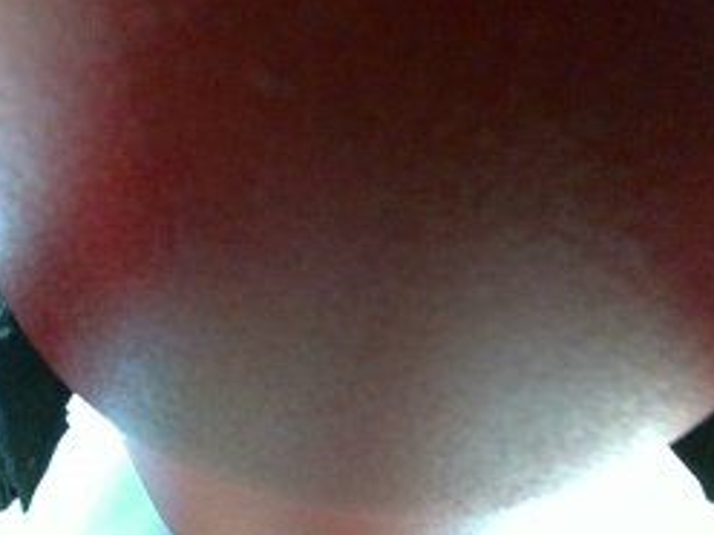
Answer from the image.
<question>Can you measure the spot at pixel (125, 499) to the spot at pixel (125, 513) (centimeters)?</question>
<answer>Roughly 0.3 centimetres</answer>
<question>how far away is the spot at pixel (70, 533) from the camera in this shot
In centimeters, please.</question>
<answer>Roughly 14.2 centimetres</answer>
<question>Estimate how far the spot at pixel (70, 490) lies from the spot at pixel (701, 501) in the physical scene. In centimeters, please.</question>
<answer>Roughly 16.1 centimetres</answer>
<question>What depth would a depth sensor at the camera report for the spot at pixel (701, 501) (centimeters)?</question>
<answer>Roughly 17.2 centimetres</answer>
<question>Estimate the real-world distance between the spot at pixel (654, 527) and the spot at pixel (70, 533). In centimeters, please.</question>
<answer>Roughly 14.3 centimetres</answer>
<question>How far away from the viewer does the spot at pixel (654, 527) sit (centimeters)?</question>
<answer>Roughly 16.5 centimetres</answer>
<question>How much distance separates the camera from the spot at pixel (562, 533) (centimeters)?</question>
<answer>Roughly 16.1 centimetres</answer>
